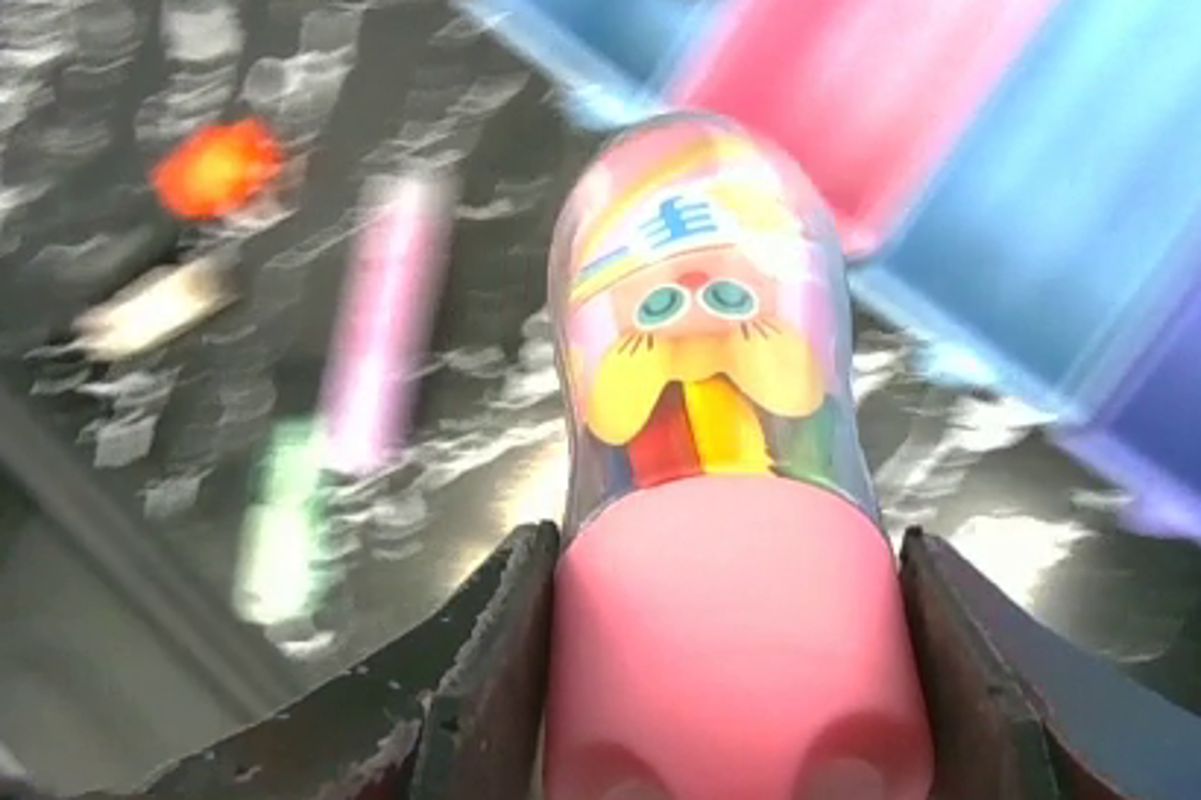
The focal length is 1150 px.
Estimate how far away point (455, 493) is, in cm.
45.5
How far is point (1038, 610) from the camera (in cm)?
39.1
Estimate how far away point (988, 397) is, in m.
0.392
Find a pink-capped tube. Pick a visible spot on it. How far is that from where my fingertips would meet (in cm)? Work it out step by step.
Where the fingertips would meet: at (738, 558), depth ≈ 14.9 cm
Pink-capped tube: at (736, 731), depth ≈ 11.0 cm
Forward = object depth - fingertip depth = 11.0 - 14.9 = -3.9 cm
Right of the fingertips ≈ 0.0 cm
Down from the fingertips ≈ 1.2 cm
Total distance = sqrt(forward^2 + right^2 + down^2) = sqrt((-3.9)^2 + 0.0^2 + 1.2^2) = 4.1 cm
